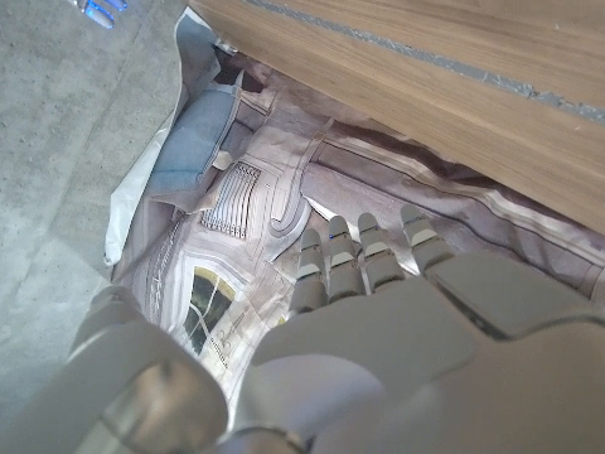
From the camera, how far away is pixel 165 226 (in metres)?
0.95

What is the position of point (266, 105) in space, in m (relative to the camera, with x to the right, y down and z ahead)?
(-0.093, -0.301, 0.778)

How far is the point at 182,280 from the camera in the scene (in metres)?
0.83

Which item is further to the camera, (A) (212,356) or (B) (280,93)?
(B) (280,93)

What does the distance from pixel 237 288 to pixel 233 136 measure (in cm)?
40.4

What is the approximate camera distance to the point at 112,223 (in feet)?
3.15

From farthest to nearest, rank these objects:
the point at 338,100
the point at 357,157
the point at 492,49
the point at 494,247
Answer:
1. the point at 338,100
2. the point at 357,157
3. the point at 494,247
4. the point at 492,49

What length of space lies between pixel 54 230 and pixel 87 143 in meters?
0.27

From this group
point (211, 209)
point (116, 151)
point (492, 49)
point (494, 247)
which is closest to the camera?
point (492, 49)

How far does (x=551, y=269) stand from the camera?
43.4cm

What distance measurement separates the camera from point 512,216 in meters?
0.48

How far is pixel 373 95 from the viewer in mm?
508

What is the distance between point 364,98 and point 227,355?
58.5cm

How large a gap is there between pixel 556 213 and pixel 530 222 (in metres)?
0.04

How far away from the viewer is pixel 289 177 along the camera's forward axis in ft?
2.12

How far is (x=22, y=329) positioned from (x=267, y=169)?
38.41 inches

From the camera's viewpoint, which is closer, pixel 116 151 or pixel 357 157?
pixel 357 157

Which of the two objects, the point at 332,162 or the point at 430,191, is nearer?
the point at 430,191

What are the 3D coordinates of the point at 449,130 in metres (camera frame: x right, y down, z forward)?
(0.234, -0.140, 0.432)

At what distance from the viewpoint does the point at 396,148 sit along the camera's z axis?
57.1 cm

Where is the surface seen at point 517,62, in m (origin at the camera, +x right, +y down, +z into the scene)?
(0.190, -0.133, 0.237)

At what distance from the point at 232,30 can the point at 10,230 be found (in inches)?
30.45

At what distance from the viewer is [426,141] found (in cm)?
52.9
